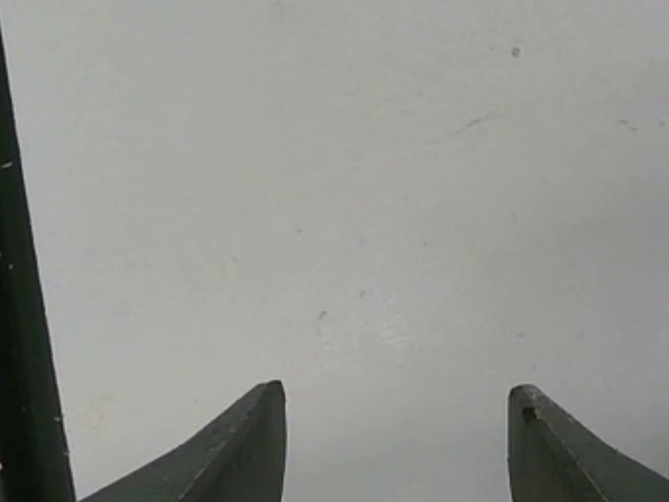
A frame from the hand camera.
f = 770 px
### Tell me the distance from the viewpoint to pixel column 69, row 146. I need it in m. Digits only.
0.402

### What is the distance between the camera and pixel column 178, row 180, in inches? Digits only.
15.0

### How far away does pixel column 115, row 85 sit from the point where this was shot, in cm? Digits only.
40.2

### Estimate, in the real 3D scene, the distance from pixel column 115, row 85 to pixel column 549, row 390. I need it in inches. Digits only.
10.2

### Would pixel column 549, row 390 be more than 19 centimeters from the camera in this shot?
yes

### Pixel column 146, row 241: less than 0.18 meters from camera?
no

